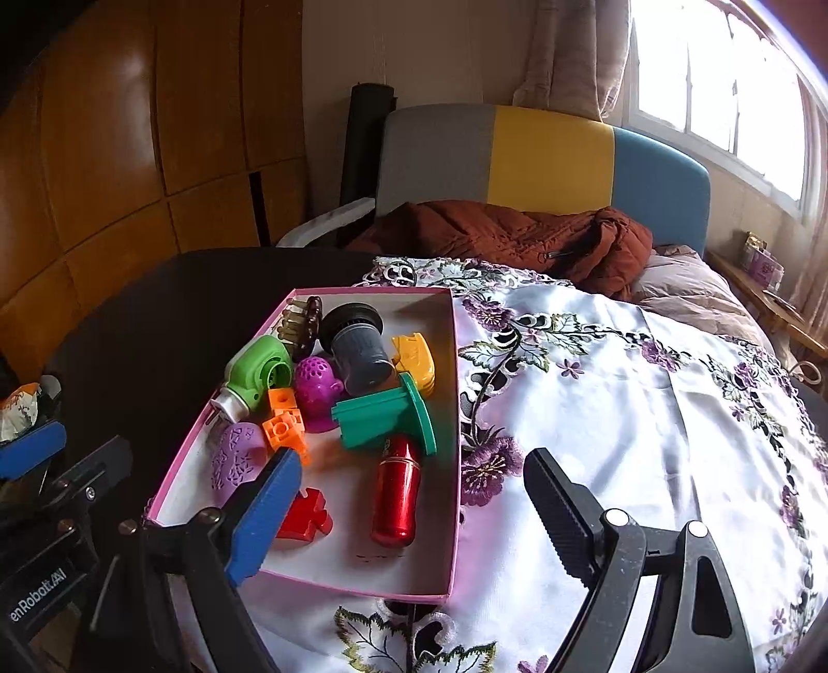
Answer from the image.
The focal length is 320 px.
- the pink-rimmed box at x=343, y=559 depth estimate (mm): 155
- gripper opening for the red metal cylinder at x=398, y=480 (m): 0.024
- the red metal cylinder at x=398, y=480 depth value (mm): 175
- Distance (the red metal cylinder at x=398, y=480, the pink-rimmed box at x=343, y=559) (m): 0.059
